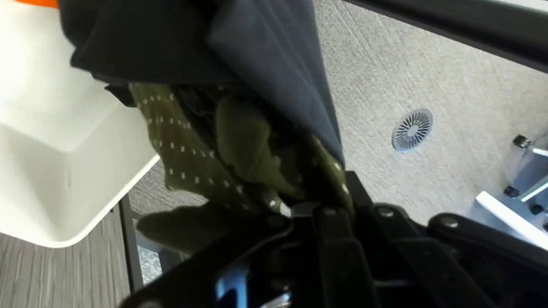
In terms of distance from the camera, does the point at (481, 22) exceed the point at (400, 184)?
No

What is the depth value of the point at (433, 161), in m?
2.16 meters

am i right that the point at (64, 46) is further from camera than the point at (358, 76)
No

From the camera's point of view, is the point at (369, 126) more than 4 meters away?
No

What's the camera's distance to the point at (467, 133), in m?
2.14 meters

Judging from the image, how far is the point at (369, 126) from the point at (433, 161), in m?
0.60 meters

